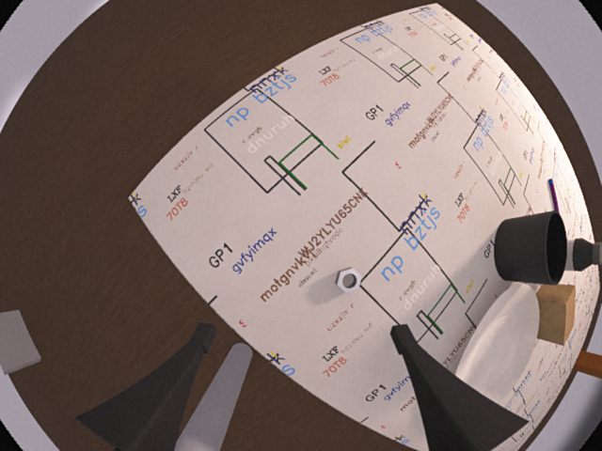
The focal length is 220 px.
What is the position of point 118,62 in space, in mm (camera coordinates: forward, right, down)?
(908, -1320, -1184)

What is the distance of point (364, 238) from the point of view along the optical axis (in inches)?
7.59

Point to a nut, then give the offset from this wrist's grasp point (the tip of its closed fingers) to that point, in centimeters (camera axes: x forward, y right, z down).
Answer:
[354,283], offset (8.0, 4.5, -0.6)

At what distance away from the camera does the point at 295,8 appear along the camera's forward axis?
1.003 meters

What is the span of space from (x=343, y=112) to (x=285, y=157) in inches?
3.13

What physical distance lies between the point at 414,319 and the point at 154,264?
96.6 centimetres

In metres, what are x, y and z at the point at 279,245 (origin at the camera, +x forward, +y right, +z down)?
(0.188, -0.018, 0.017)

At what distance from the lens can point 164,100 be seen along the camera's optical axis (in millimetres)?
885

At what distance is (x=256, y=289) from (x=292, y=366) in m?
0.081

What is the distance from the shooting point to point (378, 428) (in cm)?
17.1

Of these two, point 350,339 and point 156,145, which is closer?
point 350,339

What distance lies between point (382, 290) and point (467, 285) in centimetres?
11.2

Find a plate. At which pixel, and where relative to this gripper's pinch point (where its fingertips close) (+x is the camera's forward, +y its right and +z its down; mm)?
(501, 344), offset (80, 274, 107)

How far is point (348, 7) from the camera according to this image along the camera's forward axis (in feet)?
3.393

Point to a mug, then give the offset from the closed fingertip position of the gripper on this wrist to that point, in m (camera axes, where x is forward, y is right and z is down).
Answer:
(530, 248), offset (0.039, 0.238, -0.031)

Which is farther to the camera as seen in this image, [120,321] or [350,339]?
[120,321]

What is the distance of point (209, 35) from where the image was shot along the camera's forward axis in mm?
947

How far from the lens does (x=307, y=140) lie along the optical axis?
20.0 centimetres

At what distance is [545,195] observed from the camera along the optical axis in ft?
0.716
